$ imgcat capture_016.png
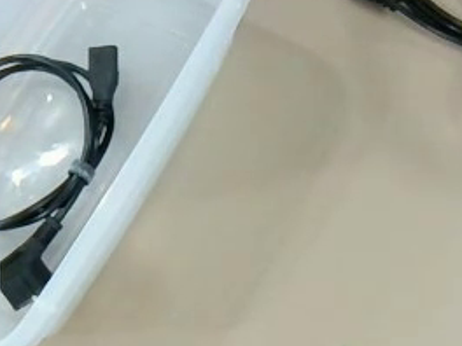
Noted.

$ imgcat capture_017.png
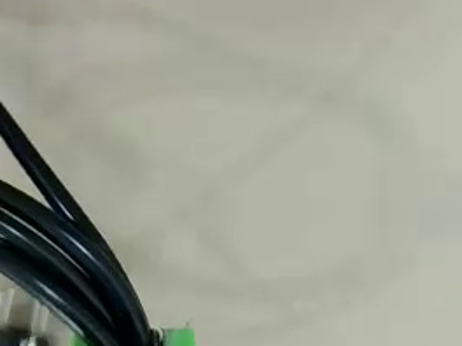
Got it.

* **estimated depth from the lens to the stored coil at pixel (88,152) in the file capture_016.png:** 17 inches
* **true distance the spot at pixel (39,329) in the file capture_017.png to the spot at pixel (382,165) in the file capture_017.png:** 7 inches
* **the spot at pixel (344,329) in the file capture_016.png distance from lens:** 18 inches
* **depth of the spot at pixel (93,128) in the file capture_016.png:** 18 inches
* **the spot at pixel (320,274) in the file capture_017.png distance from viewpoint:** 11 inches
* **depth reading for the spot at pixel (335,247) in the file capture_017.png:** 11 inches
